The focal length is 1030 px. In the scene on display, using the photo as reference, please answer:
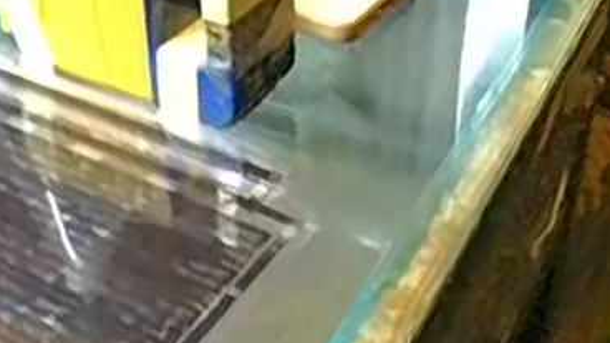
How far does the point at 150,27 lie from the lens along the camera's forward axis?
0.41m

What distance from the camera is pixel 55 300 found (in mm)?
345

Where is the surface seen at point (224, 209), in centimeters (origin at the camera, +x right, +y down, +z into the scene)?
(-3.0, 1.4, 38.1)

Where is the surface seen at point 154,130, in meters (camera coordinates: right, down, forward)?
(-0.062, -0.017, 0.422)

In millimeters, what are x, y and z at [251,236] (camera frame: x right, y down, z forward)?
(-20, 23, 370)

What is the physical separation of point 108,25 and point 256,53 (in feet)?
0.22

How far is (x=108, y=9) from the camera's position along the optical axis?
1.380ft

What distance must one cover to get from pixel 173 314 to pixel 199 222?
0.155 feet

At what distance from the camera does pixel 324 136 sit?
0.71 metres

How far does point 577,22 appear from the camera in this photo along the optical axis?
492 mm

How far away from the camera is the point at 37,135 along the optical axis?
16.60 inches

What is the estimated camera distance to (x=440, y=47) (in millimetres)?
740

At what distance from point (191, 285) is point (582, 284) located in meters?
0.91

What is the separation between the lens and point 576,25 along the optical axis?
493mm

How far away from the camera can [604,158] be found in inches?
42.94
